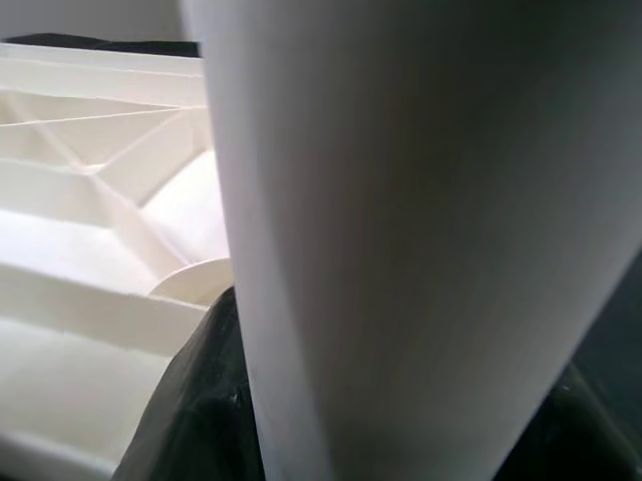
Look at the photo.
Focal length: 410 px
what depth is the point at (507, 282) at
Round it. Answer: Somewhere near 5 centimeters.
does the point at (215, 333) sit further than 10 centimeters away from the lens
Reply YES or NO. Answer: NO
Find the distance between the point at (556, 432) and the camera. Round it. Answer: Around 6 centimeters.
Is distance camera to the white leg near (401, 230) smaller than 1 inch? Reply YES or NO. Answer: NO
